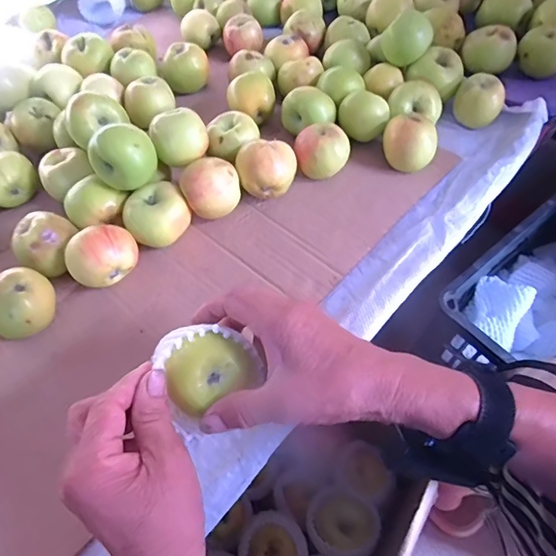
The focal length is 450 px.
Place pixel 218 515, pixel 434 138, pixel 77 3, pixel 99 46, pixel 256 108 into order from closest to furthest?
pixel 218 515 < pixel 434 138 < pixel 256 108 < pixel 99 46 < pixel 77 3

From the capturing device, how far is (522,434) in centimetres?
26.9

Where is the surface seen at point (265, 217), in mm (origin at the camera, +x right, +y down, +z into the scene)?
(-14, -67, 501)

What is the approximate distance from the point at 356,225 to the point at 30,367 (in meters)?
0.36

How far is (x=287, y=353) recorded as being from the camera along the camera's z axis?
0.28m

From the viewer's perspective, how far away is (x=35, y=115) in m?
0.55

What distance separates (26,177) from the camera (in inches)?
20.55

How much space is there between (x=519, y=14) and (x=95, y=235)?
2.001ft

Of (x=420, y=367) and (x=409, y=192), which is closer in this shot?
(x=420, y=367)

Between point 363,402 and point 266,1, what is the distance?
66.0 cm

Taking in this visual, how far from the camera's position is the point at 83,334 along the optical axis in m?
0.44

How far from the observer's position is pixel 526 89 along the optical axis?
587mm

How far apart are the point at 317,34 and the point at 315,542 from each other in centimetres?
68.0

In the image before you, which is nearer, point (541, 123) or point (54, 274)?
point (54, 274)

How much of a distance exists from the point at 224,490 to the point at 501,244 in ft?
1.59

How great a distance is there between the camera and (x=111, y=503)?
24.4cm

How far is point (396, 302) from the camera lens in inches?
16.93

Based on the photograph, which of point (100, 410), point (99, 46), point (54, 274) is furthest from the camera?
point (99, 46)

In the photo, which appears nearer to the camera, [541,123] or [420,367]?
[420,367]

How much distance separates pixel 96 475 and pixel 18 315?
8.63 inches

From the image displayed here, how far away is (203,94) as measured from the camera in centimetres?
63.6

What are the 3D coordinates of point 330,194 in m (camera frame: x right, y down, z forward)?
(0.060, -0.095, 0.516)

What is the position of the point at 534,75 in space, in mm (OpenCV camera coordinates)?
(334, -264, 600)
